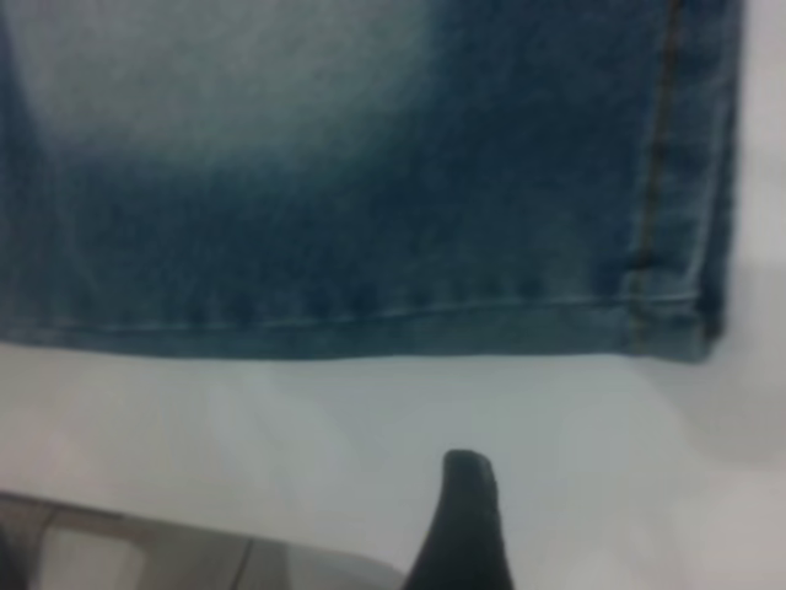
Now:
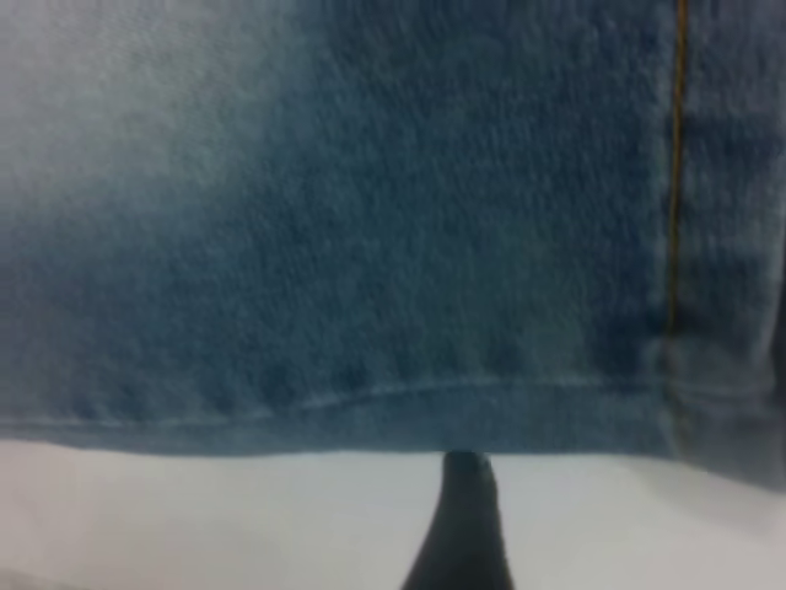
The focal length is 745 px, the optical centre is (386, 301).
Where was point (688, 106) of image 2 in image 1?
[665, 132]
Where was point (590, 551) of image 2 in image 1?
[564, 433]
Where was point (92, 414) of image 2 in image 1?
[200, 323]
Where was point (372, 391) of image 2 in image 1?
[433, 307]
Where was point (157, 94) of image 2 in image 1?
[328, 91]
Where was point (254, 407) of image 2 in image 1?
[341, 316]
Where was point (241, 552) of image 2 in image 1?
[284, 453]
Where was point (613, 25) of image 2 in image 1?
[629, 83]
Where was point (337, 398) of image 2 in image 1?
[405, 312]
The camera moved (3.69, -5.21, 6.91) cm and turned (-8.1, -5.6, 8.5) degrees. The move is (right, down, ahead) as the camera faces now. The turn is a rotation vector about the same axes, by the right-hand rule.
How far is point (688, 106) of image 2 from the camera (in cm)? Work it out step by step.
In image 1: (665, 132)
Lens distortion: small
With the camera's turn undone = (665, 132) rotated by (8.1, 5.6, -8.5) degrees = (728, -43)
Parallax in y = -43 - 106 = -149 px
Pixels from centre = -43 - 301 = -344 px
Depth = (focal length * move down - pixels from centre * move ahead) / parallax = (745 * (-5.21) - (-344) * 6.91) / (-149) = (-3881.45 - (-2377.04)) / (-149) = -1504.41 / (-149) = 10.1 cm
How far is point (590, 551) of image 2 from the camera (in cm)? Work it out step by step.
In image 1: (564, 433)
Lens distortion: small
With the camera's turn undone = (564, 433) rotated by (8.1, 5.6, -8.5) degrees = (650, 295)
Parallax in y = 295 - 551 = -256 px
Pixels from centre = 295 - 301 = -6 px
Depth = (focal length * move down - pixels from centre * move ahead) / parallax = (745 * (-5.21) - (-6) * 6.91) / (-256) = (-3881.45 - (-41.46)) / (-256) = -3839.99 / (-256) = 15.0 cm
